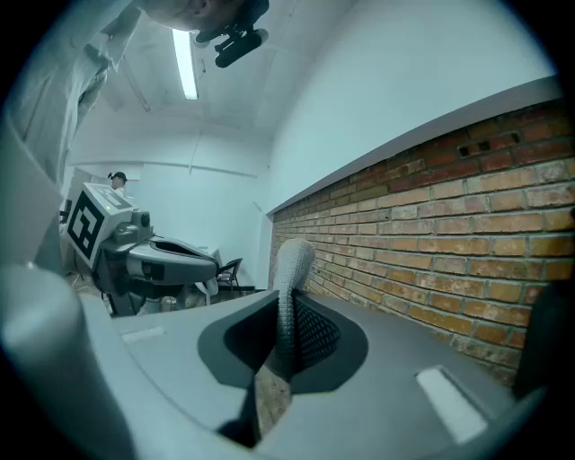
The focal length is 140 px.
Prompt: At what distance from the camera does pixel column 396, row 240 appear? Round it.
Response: 45 centimetres

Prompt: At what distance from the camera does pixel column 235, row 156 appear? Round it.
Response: 232 centimetres

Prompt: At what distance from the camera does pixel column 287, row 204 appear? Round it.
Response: 151 centimetres

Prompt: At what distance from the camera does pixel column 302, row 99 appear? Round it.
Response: 117 centimetres

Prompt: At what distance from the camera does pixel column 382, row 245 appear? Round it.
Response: 51 centimetres

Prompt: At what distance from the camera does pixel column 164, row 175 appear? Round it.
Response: 191 centimetres

